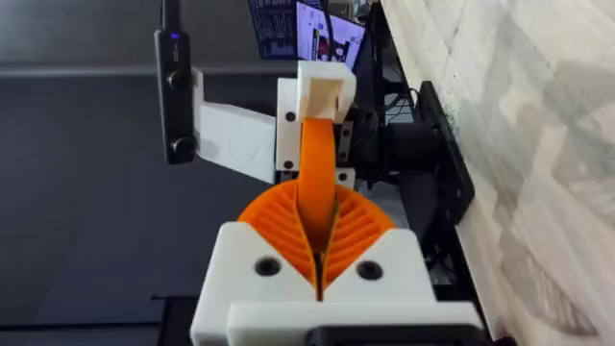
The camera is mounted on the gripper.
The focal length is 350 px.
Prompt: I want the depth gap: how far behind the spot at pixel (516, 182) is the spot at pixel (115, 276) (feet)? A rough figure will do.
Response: by 8 feet

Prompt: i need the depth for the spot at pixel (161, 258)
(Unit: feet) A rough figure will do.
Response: Depth: 10 feet.

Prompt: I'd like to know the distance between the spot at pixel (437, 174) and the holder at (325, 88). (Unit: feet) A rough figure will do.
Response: About 1 foot, straight-line.

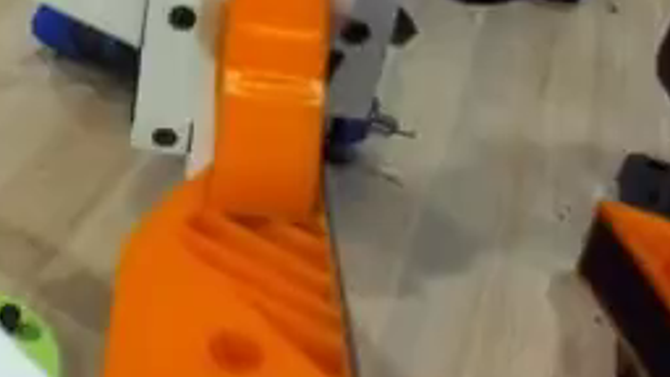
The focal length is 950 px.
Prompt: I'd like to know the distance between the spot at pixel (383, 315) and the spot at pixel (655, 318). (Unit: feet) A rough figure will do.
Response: About 1 foot, straight-line.

